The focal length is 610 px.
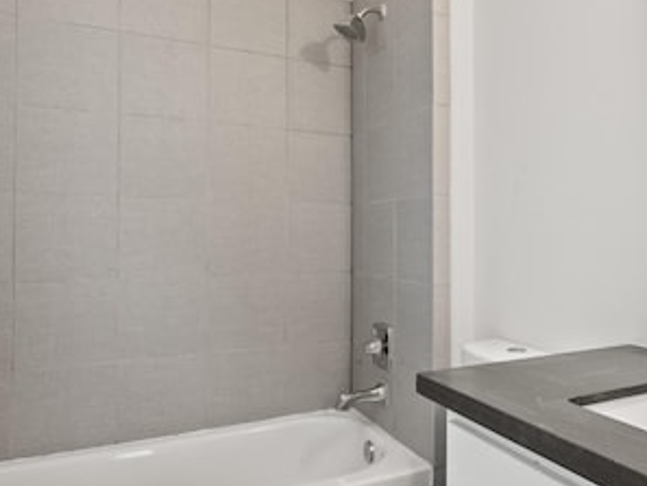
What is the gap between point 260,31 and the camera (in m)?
2.51

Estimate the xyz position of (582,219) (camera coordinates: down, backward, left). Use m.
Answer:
(-0.06, -1.44, -0.65)

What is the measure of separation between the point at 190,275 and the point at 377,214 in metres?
0.73

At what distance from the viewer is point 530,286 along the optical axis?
166 centimetres

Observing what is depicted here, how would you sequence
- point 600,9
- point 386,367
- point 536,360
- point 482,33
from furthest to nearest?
point 386,367, point 482,33, point 600,9, point 536,360

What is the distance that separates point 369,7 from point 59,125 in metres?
1.18

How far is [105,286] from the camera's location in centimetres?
235

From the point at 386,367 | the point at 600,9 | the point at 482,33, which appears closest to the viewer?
the point at 600,9

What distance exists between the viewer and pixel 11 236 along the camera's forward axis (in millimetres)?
2263

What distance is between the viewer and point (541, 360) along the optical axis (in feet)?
3.81

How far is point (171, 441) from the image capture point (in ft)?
7.70

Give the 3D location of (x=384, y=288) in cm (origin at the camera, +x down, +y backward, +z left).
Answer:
(17, -230, -24)

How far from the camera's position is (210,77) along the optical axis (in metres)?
2.45

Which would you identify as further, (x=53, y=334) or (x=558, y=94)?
(x=53, y=334)

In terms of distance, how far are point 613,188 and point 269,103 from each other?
1524 mm

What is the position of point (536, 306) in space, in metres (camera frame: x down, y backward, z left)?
(0.18, -1.63, -0.60)

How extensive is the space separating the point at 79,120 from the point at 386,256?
1142 mm

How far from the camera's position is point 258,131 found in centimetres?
250

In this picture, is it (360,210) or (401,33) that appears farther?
(360,210)

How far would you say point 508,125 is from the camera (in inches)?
69.1

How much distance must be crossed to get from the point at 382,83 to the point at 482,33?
51 cm

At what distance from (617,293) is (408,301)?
871 mm

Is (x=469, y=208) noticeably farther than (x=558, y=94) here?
Yes
